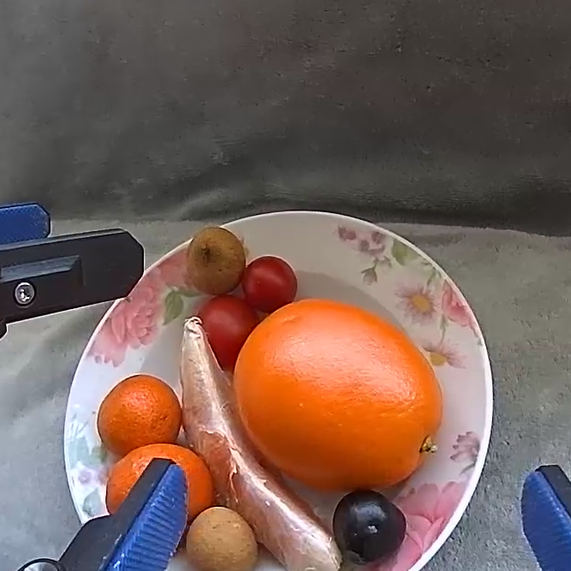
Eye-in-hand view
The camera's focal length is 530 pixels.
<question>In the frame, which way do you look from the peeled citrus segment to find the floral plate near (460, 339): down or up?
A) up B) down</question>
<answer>A</answer>
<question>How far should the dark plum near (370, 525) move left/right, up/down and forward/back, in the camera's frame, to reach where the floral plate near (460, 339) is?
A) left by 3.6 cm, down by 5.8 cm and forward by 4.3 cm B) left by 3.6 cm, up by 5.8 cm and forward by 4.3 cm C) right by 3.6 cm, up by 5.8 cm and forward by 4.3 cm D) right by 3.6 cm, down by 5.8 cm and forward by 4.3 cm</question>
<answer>C</answer>
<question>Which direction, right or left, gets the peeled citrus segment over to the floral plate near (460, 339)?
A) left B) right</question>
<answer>B</answer>
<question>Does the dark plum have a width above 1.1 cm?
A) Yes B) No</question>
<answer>A</answer>
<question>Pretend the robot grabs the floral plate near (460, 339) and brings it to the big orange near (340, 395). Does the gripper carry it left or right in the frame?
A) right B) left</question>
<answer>B</answer>
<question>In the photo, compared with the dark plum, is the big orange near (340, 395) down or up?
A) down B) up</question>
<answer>B</answer>
